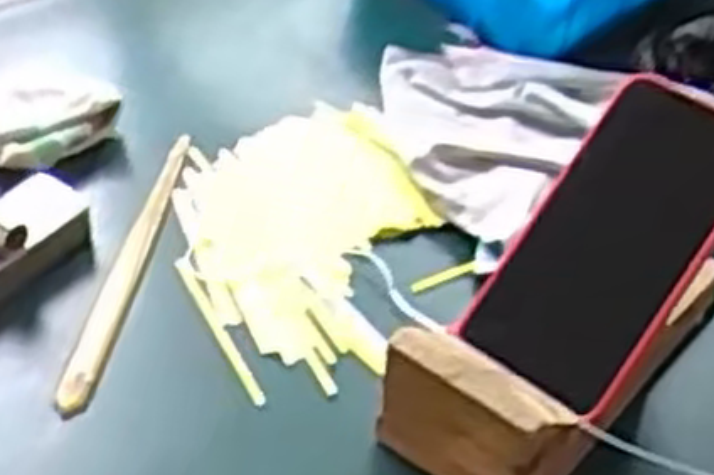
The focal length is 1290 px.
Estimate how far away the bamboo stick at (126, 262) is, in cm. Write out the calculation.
Edge pixels: (188, 135), (61, 417)
Actual span ≈ 16.5 cm
Span in pixels = √((188 − 61)² + (417 − 135)²) = 309 px
Distance = focal length × actual span ÷ span in pixels = 1290 × 16.5 ÷ 309 = 68.9 cm
